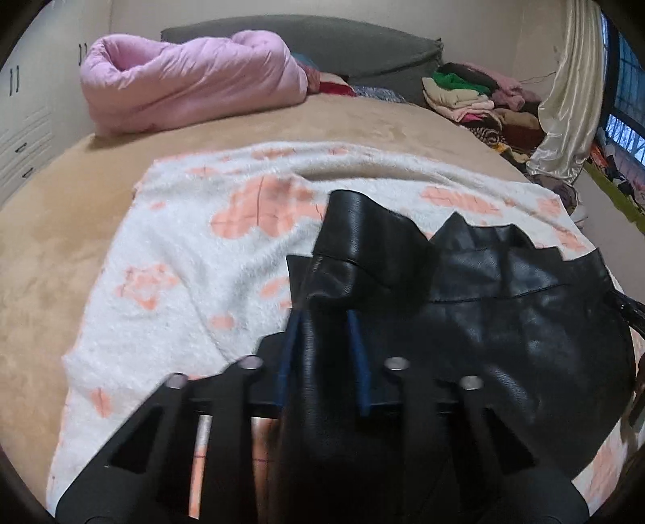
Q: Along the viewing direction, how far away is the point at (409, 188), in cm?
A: 36.4 centimetres
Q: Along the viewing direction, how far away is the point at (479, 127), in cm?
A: 113.9 centimetres
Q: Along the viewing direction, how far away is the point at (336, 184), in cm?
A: 33.5 centimetres
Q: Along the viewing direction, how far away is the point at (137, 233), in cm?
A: 22.5 centimetres
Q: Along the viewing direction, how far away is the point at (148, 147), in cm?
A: 45.8 centimetres
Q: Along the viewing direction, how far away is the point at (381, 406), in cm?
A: 5.9 centimetres
